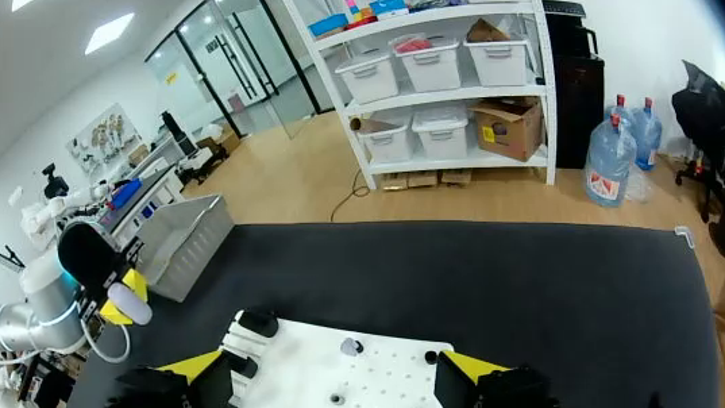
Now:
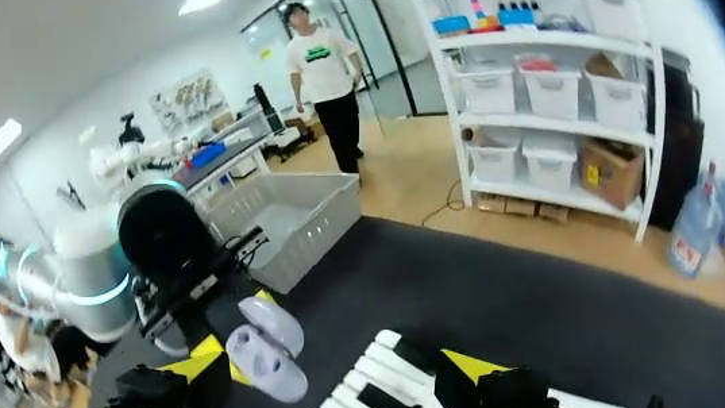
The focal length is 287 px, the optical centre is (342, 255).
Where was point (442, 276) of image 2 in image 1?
[285, 261]
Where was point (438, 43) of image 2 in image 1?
[315, 46]
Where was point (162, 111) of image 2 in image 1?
[81, 155]
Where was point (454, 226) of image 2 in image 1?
[358, 211]
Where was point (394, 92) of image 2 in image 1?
[296, 95]
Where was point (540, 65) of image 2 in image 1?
[416, 45]
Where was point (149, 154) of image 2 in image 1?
[73, 204]
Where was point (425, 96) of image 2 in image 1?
[326, 92]
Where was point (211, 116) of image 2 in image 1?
[127, 152]
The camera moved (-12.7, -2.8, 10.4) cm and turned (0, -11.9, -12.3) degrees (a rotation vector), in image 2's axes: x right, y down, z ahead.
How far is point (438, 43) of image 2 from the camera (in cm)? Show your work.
Match in image 1: (315, 46)
Lens distortion: too large to triangulate
Estimated depth ≈ 104.4 cm
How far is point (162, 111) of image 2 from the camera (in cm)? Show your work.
Match in image 1: (81, 155)
Lens distortion: too large to triangulate
Estimated depth ≈ 324.1 cm
